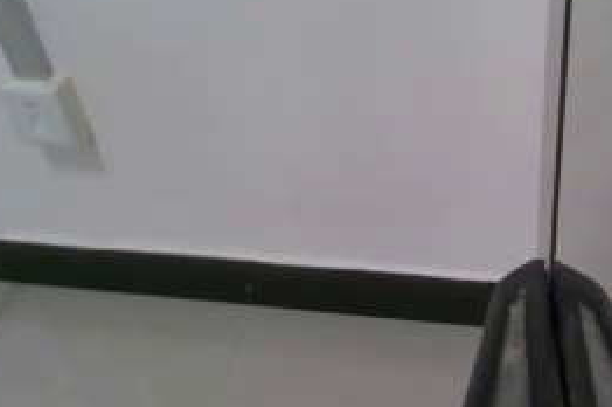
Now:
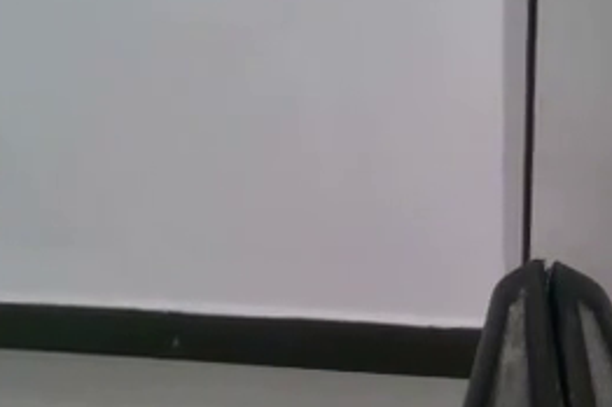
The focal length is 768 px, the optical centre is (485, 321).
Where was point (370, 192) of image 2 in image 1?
[424, 161]
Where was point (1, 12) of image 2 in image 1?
[134, 4]
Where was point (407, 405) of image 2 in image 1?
[446, 347]
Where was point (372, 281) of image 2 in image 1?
[421, 238]
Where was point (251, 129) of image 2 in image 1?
[329, 105]
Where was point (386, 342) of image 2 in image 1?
[430, 292]
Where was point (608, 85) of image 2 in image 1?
out of view
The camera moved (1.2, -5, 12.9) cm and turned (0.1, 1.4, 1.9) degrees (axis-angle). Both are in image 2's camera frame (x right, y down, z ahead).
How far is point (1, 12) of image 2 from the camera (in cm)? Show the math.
Same point in image 1: (134, 4)
Lens distortion: small
Without the rotation = (134, 4) rotated by (-0.1, -1.4, -1.9) degrees = (101, 14)
Parallax in x = 101 - 1 = 100 px
Pixels from centre = 101 - 485 = -384 px
Depth = (focal length * move right - pixels from centre * move ahead) / parallax = (768 * 1.2 - (-384) * 12.9) / 100 = (921.6 - (-4953.6)) / 100 = 5875.2 / 100 = 58.8 cm
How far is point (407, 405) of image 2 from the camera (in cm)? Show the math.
Same point in image 1: (446, 347)
Lens distortion: small
Without the rotation = (446, 347) rotated by (-0.1, -1.4, -1.9) degrees = (428, 350)
Parallax in y = 350 - 405 = -55 px
Pixels from centre = 350 - 321 = 29 px
Depth = (focal length * move down - pixels from centre * move ahead) / parallax = (768 * (-5) - 29 * 12.9) / (-55) = (-3840 - 374.1) / (-55) = -4214.1 / (-55) = 76.6 cm
